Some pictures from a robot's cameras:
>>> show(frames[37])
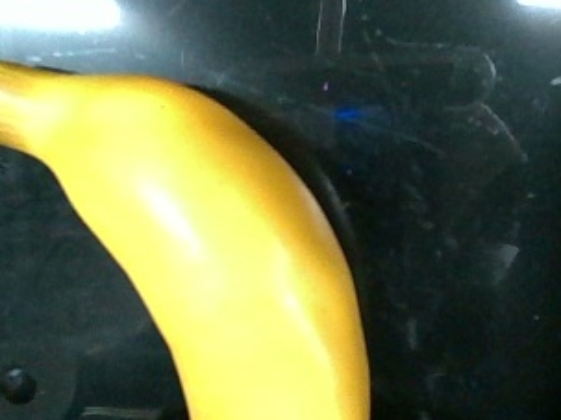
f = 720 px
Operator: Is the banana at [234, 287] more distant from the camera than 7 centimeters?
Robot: Yes
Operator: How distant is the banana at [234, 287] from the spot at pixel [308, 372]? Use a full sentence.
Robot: The 3D distance between the spot at pixel [308, 372] and the banana at [234, 287] comes to 2.0 centimeters.
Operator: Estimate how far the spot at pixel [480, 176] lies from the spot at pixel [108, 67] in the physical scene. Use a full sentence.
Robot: Measured in 3D, the distance from the spot at pixel [108, 67] to the spot at pixel [480, 176] is 8.7 centimeters.
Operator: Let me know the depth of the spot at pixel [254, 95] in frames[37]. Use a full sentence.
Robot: The estimated depth of the spot at pixel [254, 95] in frames[37] from the camera is 16.0 centimeters.
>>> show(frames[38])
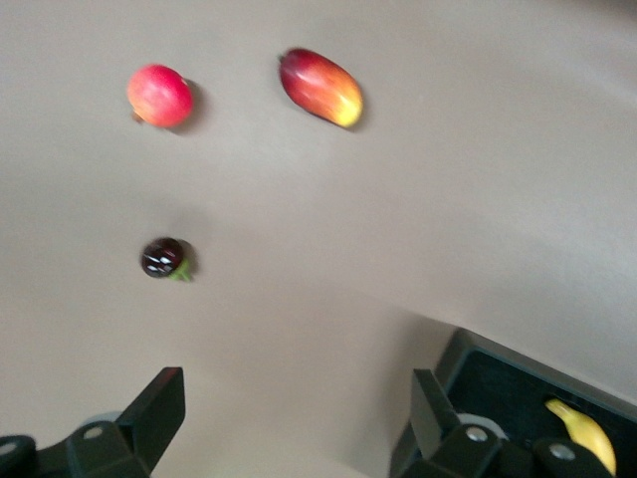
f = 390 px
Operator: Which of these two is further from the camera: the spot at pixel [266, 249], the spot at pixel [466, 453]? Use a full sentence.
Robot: Comparing how far the spot at pixel [266, 249] and the spot at pixel [466, 453] are from the camera, the farther is the spot at pixel [266, 249].
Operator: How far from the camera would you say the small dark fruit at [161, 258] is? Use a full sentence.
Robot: The camera depth at the small dark fruit at [161, 258] is 53.0 centimeters.
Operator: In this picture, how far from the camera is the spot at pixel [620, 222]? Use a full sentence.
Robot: In camera coordinates, the spot at pixel [620, 222] has a depth of 47.0 centimeters.
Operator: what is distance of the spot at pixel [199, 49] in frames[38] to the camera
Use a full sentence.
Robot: Measured from the camera, the spot at pixel [199, 49] in frames[38] is 54.5 centimeters away.
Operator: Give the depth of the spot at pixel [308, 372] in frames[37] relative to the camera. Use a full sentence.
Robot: From the lens, the spot at pixel [308, 372] in frames[37] is about 12.8 centimeters away.
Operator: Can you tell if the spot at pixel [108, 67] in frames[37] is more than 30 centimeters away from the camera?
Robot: No
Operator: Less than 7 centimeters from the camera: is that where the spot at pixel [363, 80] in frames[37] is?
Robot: No
